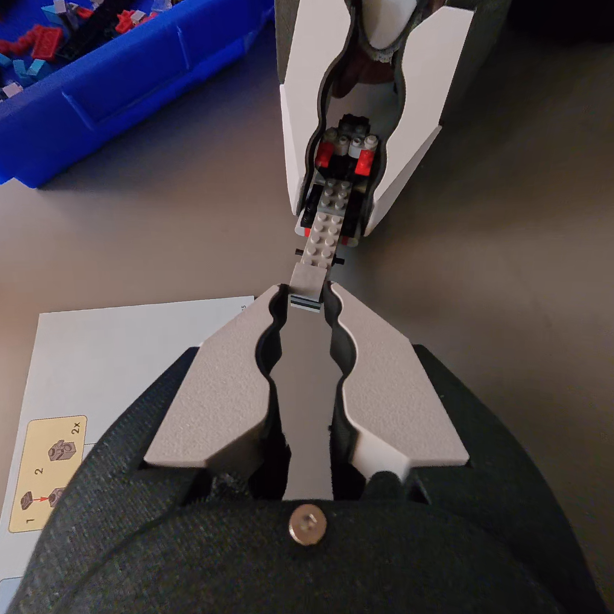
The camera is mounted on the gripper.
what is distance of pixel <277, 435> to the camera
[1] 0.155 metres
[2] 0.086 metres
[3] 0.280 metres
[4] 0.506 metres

1

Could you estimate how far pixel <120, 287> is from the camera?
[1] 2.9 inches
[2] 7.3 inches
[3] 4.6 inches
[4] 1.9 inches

2

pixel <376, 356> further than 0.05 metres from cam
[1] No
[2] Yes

2

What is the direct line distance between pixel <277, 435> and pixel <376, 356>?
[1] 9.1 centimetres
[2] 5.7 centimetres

1

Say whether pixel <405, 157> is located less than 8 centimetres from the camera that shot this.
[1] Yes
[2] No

2

